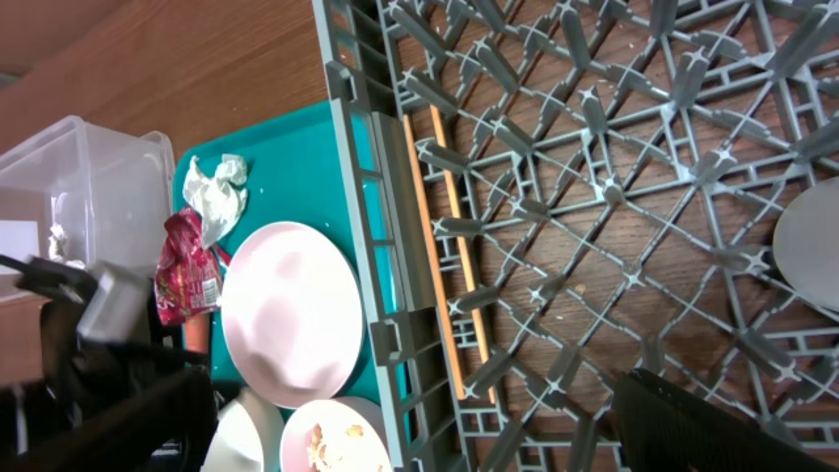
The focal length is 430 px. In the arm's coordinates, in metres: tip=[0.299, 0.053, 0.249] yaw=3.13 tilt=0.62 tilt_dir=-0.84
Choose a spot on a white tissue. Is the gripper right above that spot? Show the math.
White tissue: pixel (216, 201)
Spot straight below the gripper: (562, 286)
Offset right in the image ≈ -0.358 m
Offset up in the image ≈ 0.075 m
Image right, in the arm's axes = (cos(yaw), sin(yaw)) = (cos(3.13), sin(3.13)) = (-1.000, 0.012)
Image up, in the arm's axes = (-sin(yaw), cos(yaw)) = (-0.012, -1.000)
Move = offset right × image right + offset up × image up = -0.358 × (-1.000, 0.012) + 0.075 × (-0.012, -1.000) = (0.357, -0.079) m
New position = tip + move = (0.299, 0.053) + (0.357, -0.079) = (0.656, -0.026) m
Length of the move = √(0.357² + (-0.079)²) = 0.366 m
Lined up (within 0.02 m)? 0.366 ≥ 0.02, so no
